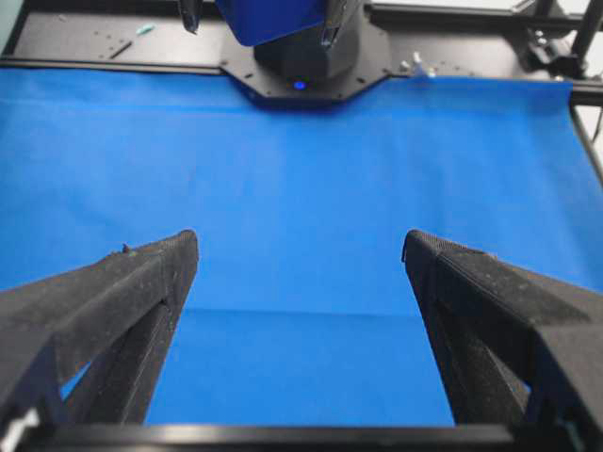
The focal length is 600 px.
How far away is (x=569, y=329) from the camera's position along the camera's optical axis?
92 millimetres

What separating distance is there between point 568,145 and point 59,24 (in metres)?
0.64

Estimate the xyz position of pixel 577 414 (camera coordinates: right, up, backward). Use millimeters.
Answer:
(40, -27, -83)

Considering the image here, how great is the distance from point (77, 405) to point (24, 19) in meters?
0.78

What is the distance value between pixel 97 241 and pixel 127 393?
43.0cm

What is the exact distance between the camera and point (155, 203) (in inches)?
22.30

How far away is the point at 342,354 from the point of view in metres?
0.47

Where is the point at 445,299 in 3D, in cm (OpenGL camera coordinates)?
(3.4, -1.7, -13.4)

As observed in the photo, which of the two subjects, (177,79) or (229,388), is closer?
(229,388)

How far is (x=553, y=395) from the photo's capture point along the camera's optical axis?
88 mm

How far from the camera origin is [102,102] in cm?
66.1

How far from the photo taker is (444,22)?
0.80 meters

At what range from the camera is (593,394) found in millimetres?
83

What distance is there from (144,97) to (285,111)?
15.7 centimetres

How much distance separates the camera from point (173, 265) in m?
0.15

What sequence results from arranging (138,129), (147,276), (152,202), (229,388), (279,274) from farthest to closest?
(138,129) > (152,202) > (279,274) > (229,388) > (147,276)

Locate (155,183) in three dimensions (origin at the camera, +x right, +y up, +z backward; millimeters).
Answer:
(-132, 38, -584)

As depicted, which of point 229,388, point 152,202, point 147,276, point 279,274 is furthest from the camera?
point 152,202

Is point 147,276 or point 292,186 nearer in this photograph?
point 147,276

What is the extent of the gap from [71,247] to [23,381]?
467 mm

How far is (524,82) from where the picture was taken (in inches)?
26.65

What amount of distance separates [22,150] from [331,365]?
1.260 feet

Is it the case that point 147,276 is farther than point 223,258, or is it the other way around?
point 223,258
